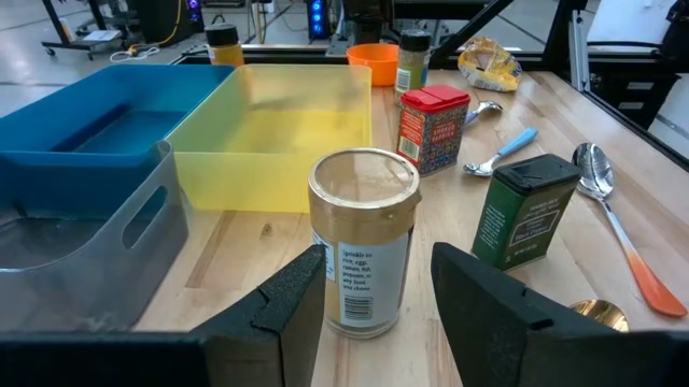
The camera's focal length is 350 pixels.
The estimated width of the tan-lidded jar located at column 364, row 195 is 5 cm.
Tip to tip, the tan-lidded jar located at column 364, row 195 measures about 12 cm.
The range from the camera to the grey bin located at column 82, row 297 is 19 cm.
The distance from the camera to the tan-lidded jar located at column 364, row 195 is 17 cm.
